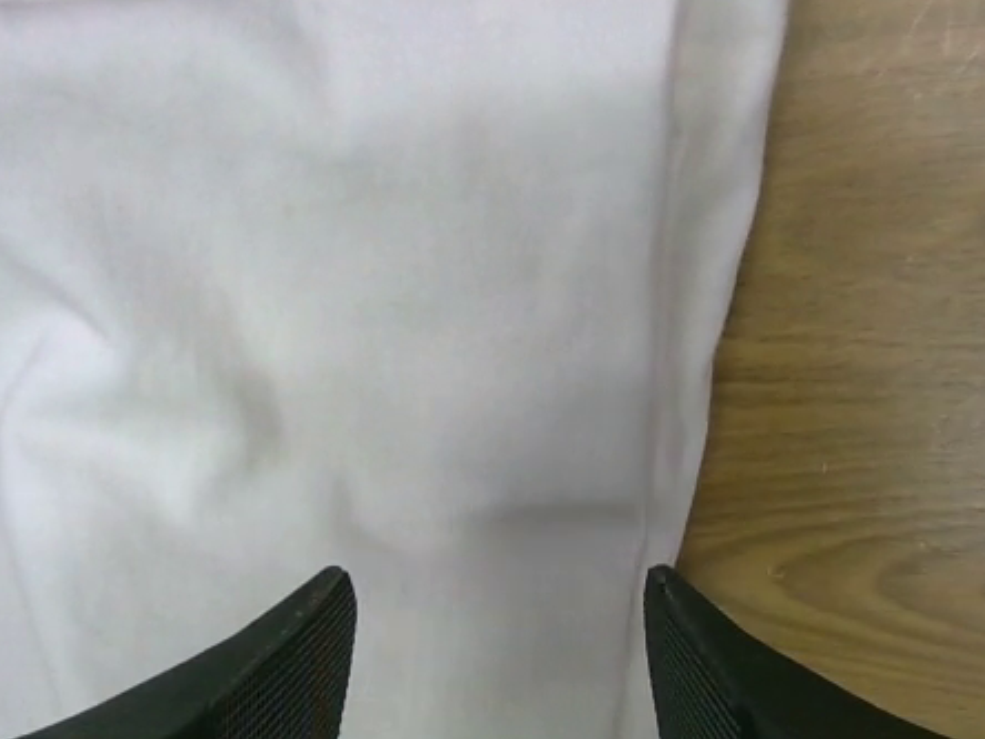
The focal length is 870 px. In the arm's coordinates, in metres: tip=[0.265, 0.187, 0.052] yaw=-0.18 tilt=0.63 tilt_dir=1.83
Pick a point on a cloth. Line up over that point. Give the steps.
Cloth: at (254, 262)
Spot straight below the gripper: (530, 542)
Error right in the picture ≈ -0.050 m
Error up in the picture ≈ 0.053 m
Picture right, in the arm's axes = (cos(yaw), sin(yaw)) = (cos(-0.18), sin(-0.18)) = (0.984, -0.179)
Picture up, in the arm's axes = (-sin(yaw), cos(yaw)) = (0.179, 0.984)
Move = error right × picture right + error up × picture up = -0.050 × (0.984, -0.179) + 0.053 × (0.179, 0.984) = (-0.040, 0.061) m
New position = tip + move = (0.265, 0.187) + (-0.040, 0.061) = (0.225, 0.248) m
Distance to move = √((-0.040)² + 0.061²) = 0.073 m
Lined up to begin with (within 0.02 m)? 0.073 ≥ 0.02, so no
